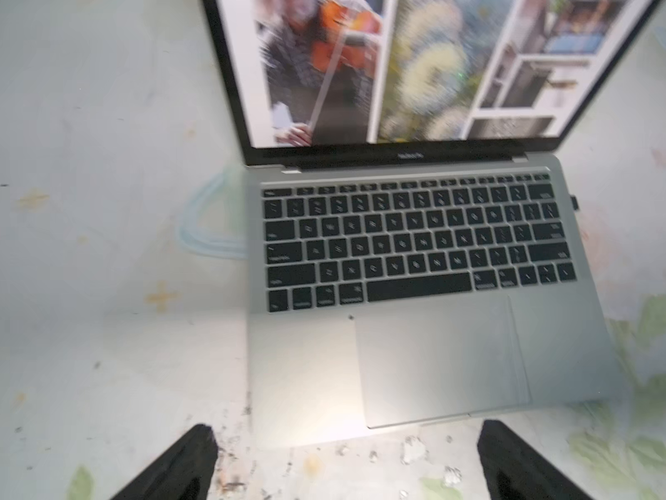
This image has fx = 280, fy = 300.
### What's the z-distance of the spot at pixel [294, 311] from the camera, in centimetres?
The spot at pixel [294, 311] sits about 23.0 cm away.

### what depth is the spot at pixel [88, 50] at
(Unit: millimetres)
Roughly 296 mm.

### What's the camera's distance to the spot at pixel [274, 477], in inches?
The spot at pixel [274, 477] sits about 8.0 in away.

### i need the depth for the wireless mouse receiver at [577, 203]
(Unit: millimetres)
Maybe 271 mm.

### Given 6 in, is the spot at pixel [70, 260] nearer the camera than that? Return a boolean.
false

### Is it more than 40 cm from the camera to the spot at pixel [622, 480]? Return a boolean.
false

